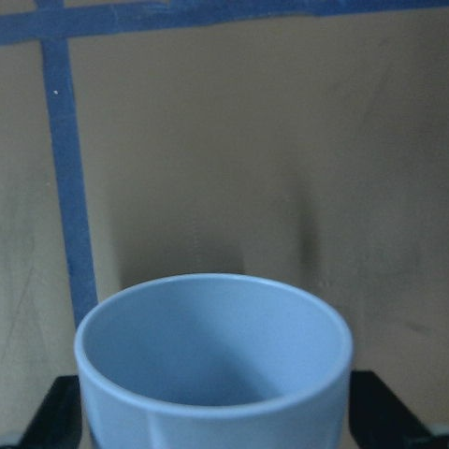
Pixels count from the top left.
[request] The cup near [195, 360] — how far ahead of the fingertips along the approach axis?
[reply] 0.2 in
